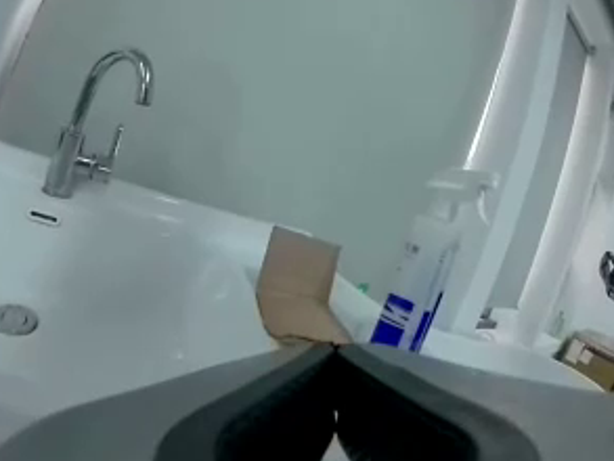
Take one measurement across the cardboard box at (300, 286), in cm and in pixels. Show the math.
Physical size ≈ 11.7 cm
Opposite edges: (256, 293), (333, 282)
Size in the image = sqrt((333 - 256)^2 + (293 - 282)^2) = 78 px
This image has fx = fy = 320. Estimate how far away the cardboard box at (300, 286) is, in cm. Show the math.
Depth = focal length * physical size / size in the image = 320 * 11.7 / 78 = 48.0 cm
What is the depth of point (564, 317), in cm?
220.3
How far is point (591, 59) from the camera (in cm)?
181.8
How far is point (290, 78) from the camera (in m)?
0.839
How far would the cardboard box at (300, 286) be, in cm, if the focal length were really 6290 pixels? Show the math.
Depth = focal length * physical size / size in the image = 6290 * 11.7 / 78 = 943.5 cm
